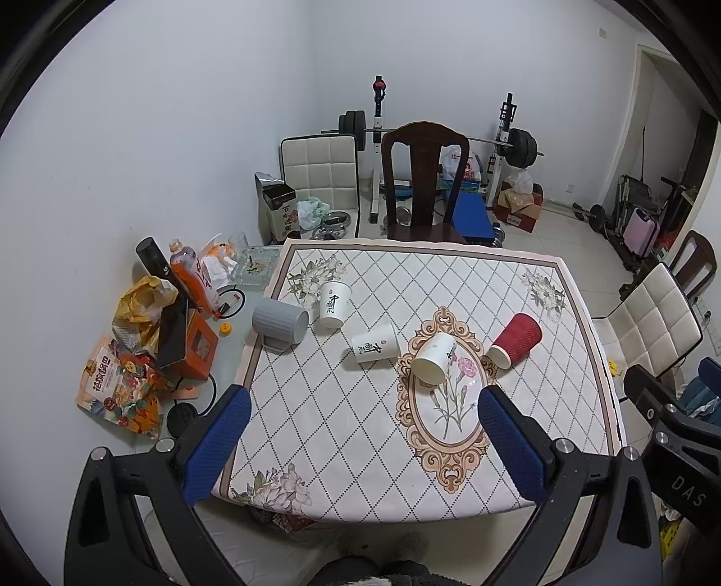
depth from camera for the spot at x=257, y=296
Measure in centimetres. No need to be exact.
71 cm.
depth from camera for the spot at x=256, y=78
Measure in centimetres. No need to be exact.
86 cm.
depth from camera for the spot at x=533, y=496
Measure in centimetres. No need to be exact.
6 cm.
depth from camera for the spot at x=491, y=180
Measure in centimetres. No need to be exact.
204 cm.
depth from camera for the spot at x=449, y=158
Measure in centimetres. No need to be exact.
191 cm.
depth from camera for the spot at x=499, y=353
Measure in centimetres. No need to be exact.
52 cm.
How far is the spot at x=373, y=214 from where the picture was taken (centimetres)? No need to be exact.
213 cm.
